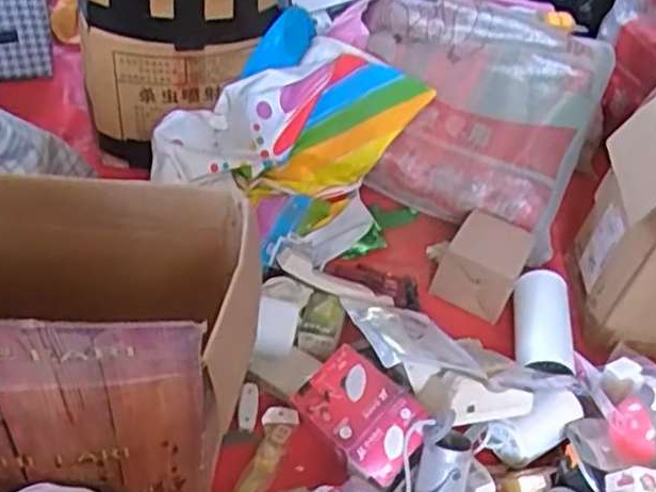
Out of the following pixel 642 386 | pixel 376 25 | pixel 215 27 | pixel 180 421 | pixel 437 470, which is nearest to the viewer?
pixel 180 421

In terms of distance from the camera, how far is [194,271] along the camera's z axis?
0.788m

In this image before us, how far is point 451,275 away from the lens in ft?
3.679

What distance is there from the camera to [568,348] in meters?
1.031

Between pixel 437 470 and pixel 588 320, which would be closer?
pixel 437 470

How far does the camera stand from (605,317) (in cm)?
107.4

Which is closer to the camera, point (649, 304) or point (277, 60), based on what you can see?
point (649, 304)

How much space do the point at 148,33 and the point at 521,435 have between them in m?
0.757

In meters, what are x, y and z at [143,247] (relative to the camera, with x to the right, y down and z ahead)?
(-0.196, 0.002, 0.766)

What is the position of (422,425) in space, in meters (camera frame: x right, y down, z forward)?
(0.110, 0.211, 0.866)

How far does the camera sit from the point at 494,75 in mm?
1203

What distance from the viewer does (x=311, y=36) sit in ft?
4.031

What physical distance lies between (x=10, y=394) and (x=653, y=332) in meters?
0.892

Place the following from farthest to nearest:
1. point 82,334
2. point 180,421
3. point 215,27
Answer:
point 215,27, point 180,421, point 82,334

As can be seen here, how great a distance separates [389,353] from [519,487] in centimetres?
21.6

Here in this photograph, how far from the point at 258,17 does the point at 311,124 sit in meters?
0.197

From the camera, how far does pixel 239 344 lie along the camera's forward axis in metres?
0.670

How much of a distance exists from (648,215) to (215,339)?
620mm

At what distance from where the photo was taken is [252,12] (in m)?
1.087

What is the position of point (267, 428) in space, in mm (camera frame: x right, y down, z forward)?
(-77, 233, 928)

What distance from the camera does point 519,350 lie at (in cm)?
104.4

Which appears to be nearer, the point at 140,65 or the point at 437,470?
the point at 437,470

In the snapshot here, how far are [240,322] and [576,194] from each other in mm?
851
